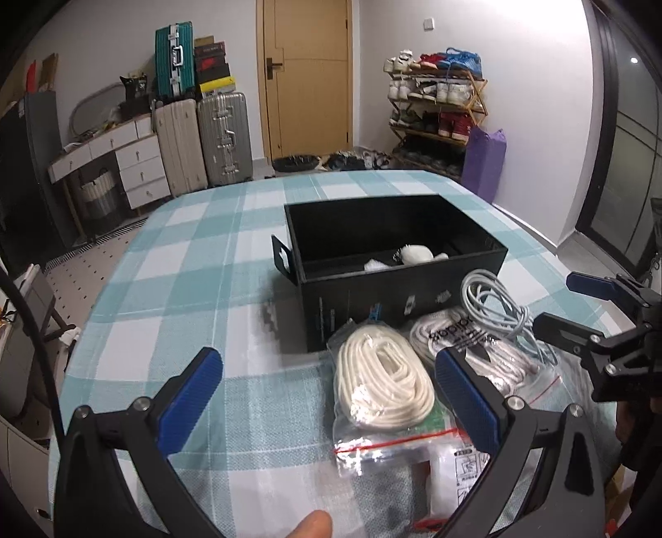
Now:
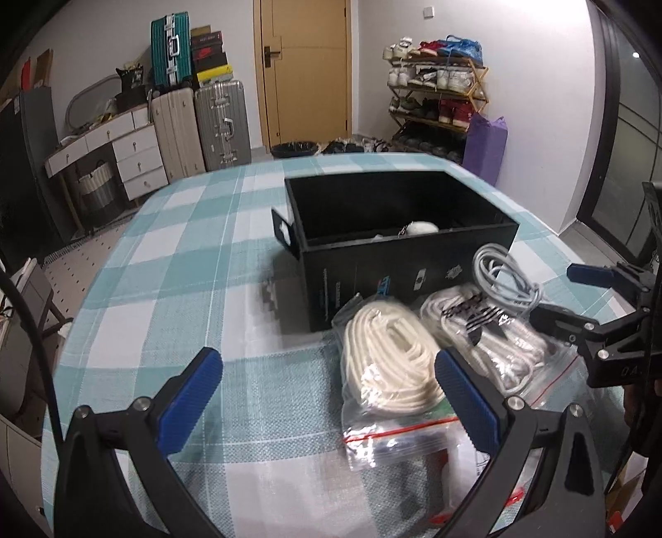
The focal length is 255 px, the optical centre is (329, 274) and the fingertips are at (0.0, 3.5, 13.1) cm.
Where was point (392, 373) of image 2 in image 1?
[380, 393]
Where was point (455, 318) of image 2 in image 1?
[442, 341]
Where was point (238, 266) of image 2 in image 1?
[240, 287]
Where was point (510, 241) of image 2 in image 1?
[499, 267]
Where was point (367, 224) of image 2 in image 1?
[363, 247]
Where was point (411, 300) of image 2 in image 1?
[401, 324]
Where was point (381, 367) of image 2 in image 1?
[369, 387]
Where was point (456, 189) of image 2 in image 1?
[451, 213]
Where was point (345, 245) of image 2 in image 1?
[339, 277]
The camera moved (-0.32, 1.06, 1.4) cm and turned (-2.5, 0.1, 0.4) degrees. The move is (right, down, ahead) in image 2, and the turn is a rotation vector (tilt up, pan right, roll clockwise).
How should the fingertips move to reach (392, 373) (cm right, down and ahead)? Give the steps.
In image 1: (380, 393)
Lens distortion: small
Without the rotation = (380, 393) rotated by (2.5, -0.1, -0.4) degrees = (379, 379)
Parallax in x = 379 - 392 = -13 px
Pixels from centre = 379 - 329 = 50 px
Depth = (focal length · move right - pixels from centre · move ahead) / parallax = (255 · (-0.32) - 50 · 1.4) / (-13) = (-81.6 - 70) / (-13) = -151.6 / (-13) = 11.7 cm
Right of the camera ≈ 3.2 cm
Down from the camera ≈ 4.9 cm
From the fingertips = (right, down, depth) - fingertips = (3.2, 4.9, 11.7) - (0.0, 3.5, 13.1) = (3.2, 1.4, -1.4) cm
Between the fingers? maybe
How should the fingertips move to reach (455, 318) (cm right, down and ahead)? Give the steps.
In image 1: (442, 341)
Lens distortion: too large to triangulate
Depth by eye ≈ 15.0 cm
Right of the camera ≈ 8.2 cm
Down from the camera ≈ 2.8 cm
From the fingertips = (right, down, depth) - fingertips = (8.2, 2.8, 15.0) - (0.0, 3.5, 13.1) = (8.2, -0.7, 1.9) cm
Between the fingers? no
